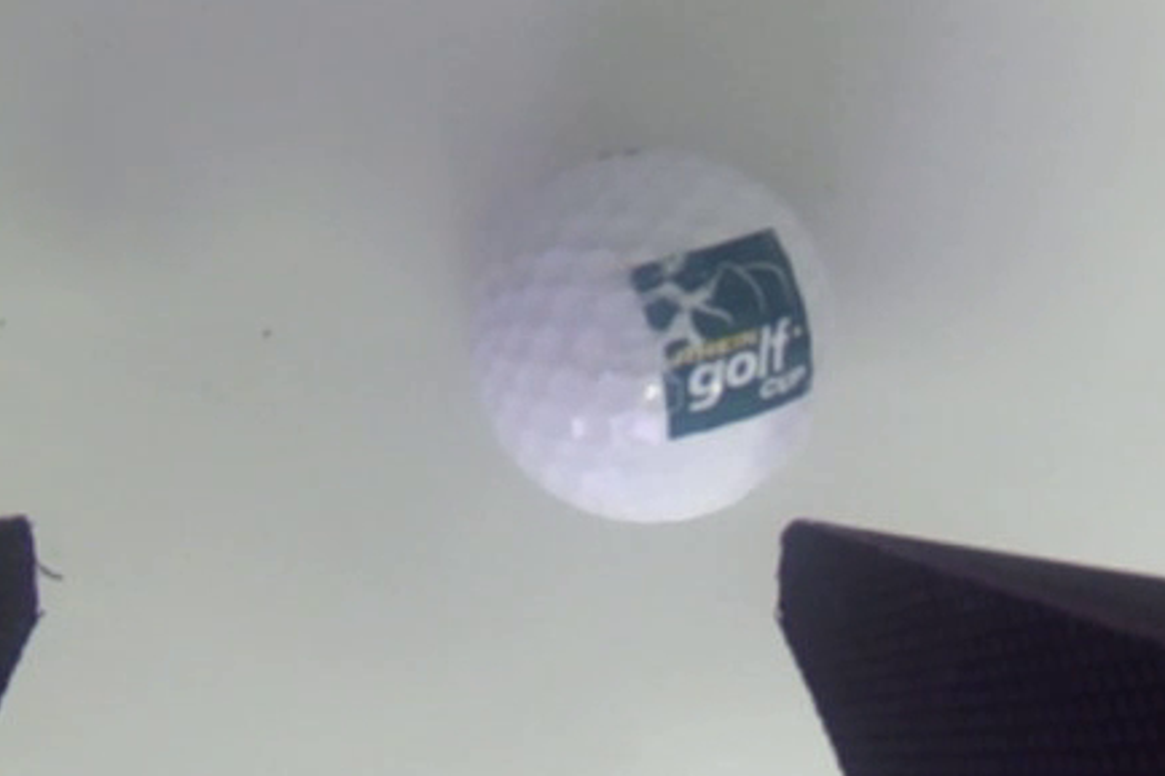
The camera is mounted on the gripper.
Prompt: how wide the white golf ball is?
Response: 0.036 metres

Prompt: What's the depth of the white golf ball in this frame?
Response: 0.123 metres

